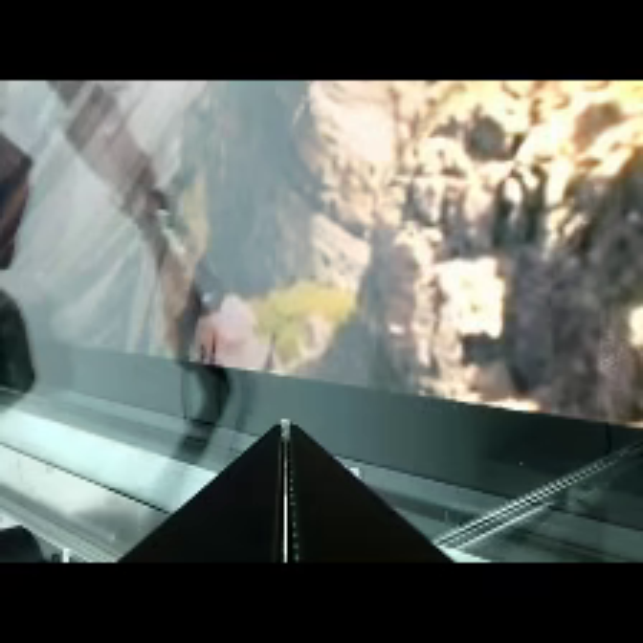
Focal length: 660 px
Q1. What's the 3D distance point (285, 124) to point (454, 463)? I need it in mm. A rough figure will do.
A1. 231 millimetres

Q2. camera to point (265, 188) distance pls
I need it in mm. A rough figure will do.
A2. 431 millimetres

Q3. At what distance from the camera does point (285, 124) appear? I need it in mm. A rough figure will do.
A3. 414 millimetres

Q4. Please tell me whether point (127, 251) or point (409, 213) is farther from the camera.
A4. Point (127, 251)

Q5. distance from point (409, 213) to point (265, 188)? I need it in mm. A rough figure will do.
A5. 114 millimetres

